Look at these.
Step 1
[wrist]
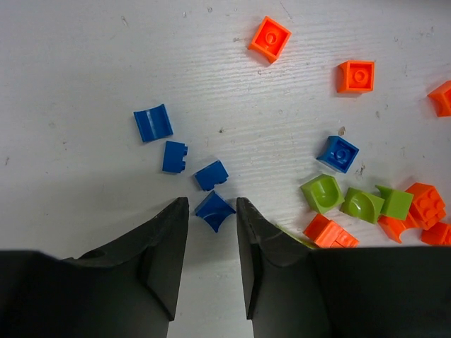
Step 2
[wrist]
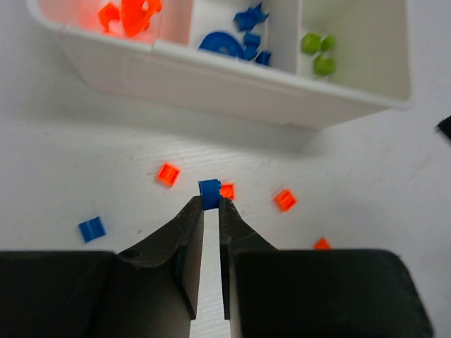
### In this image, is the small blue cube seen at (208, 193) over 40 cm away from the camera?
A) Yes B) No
B)

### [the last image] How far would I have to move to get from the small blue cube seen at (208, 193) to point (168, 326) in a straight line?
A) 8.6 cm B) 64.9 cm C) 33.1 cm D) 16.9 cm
A)

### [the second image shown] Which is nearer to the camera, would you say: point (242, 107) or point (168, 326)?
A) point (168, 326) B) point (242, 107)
A)

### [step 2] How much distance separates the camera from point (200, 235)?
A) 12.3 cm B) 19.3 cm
A)

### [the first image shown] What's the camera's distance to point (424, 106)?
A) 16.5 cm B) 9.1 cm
A)

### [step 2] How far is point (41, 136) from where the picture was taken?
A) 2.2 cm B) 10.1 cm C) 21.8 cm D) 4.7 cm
C)

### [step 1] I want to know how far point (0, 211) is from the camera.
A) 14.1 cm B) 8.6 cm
A)

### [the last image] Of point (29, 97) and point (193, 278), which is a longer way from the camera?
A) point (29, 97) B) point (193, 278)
A)

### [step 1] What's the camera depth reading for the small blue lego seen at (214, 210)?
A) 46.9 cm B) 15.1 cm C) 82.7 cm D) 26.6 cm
B)

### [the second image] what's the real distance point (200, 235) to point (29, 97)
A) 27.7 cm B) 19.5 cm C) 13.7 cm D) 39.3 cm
B)

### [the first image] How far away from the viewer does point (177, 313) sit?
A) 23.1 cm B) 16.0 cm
B)

